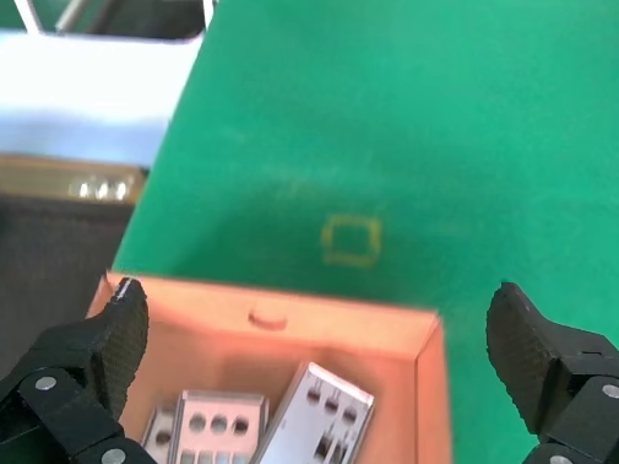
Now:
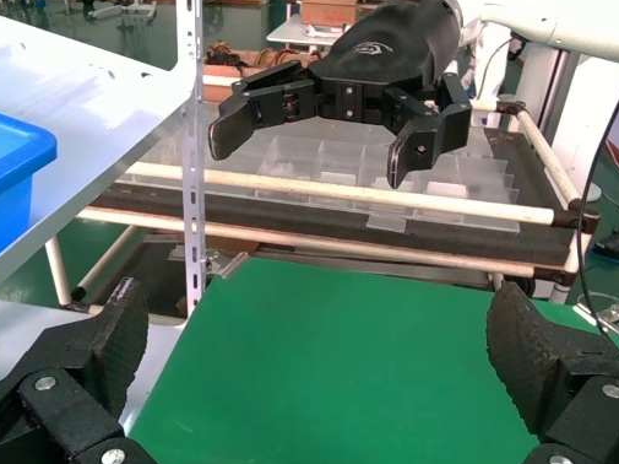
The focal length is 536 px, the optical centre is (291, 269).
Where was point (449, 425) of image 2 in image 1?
[592, 116]
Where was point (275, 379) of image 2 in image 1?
[346, 73]
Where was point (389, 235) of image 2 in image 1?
out of view
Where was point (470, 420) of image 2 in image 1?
[618, 110]
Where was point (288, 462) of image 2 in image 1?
[384, 169]
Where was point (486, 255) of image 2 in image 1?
out of view
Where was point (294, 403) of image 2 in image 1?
[379, 99]
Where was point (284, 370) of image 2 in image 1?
[357, 61]
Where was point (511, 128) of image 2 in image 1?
out of view
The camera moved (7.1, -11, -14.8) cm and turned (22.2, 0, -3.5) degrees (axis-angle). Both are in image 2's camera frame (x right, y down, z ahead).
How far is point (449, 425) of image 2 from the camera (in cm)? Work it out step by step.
In image 1: (592, 116)
Lens distortion: small
Corrected for the turn = (592, 116) rotated by (-22.2, 0, 3.5) degrees = (586, 346)
Parallax in x = 586 - 449 = 137 px
Pixels from centre = 586 - 291 = 295 px
Depth = (focal length * move right - pixels from centre * move ahead) / parallax = (536 * 7.1 - 295 * (-14.8)) / 137 = (3805.6 - (-4366)) / 137 = 8171.6 / 137 = 59.6 cm
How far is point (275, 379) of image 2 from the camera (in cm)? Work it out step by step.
In image 1: (346, 73)
Lens distortion: small
Corrected for the turn = (346, 73) rotated by (-22.2, 0, 3.5) degrees = (348, 292)
Parallax in y = 292 - 379 = -87 px
Pixels from centre = 292 - 269 = 23 px
Depth = (focal length * move down - pixels from centre * move ahead) / parallax = (536 * (-11) - 23 * (-14.8)) / (-87) = (-5896 - (-340.4)) / (-87) = -5555.6 / (-87) = 63.9 cm
